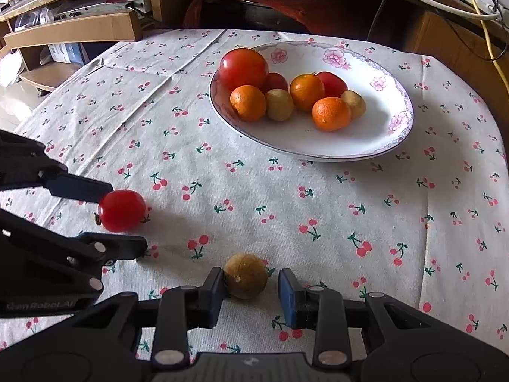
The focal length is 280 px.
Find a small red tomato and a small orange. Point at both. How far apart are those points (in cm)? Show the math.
Small red tomato: pixel (121, 208), depth ~ 17.5 cm
Small orange: pixel (247, 100), depth ~ 21.0 cm
Offset in the image plane ~ 12.2 cm
Depth offset = 21.0 - 17.5 = 3.5 cm
Straight-line distance = sqrt(offset in the image plane**2 + depth offset**2) = sqrt(12.2**2 + 3.5**2) = 12.7 cm
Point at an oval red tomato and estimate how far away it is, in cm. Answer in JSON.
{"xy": [243, 66], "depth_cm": 21.7}
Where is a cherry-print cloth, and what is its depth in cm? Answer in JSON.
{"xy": [417, 223], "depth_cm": 18.7}
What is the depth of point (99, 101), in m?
0.28
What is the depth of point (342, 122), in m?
0.21
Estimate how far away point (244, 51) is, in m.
0.22
